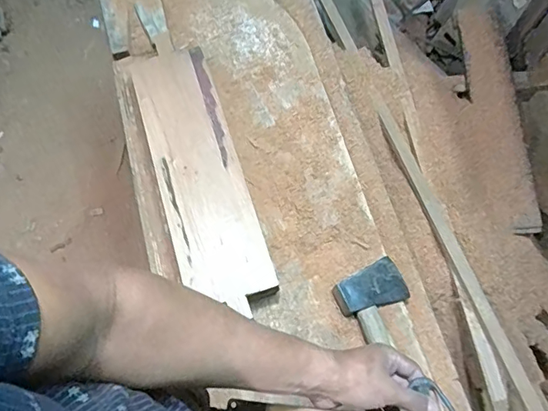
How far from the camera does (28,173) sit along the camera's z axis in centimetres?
158.7

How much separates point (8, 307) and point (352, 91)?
809 millimetres

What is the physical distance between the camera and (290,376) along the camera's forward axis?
18.11 inches

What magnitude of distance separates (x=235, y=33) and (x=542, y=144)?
4.320ft

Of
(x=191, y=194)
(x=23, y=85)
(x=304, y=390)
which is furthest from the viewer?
(x=23, y=85)

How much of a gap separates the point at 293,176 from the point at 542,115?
1311mm

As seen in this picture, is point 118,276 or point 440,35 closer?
point 118,276

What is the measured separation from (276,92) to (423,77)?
0.344 m

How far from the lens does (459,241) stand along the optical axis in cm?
89.5

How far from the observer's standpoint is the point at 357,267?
2.585 feet

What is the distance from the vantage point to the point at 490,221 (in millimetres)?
905

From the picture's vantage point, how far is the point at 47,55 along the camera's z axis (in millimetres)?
1726

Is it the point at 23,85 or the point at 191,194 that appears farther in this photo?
the point at 23,85

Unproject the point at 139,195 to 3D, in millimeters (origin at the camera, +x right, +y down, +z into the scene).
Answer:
(-234, -17, 846)

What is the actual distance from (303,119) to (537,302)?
61.0 centimetres

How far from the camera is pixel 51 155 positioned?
1.593m

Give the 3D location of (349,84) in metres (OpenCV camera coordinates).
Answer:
(0.148, -0.239, 0.956)

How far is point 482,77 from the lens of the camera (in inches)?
40.77

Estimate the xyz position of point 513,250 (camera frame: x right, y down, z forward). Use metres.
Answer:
(0.461, 0.087, 0.934)

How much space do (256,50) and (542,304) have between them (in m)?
0.774

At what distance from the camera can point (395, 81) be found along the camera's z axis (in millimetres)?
1009

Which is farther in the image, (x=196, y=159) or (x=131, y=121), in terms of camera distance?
(x=131, y=121)

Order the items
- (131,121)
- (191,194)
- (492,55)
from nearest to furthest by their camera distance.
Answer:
1. (191,194)
2. (131,121)
3. (492,55)
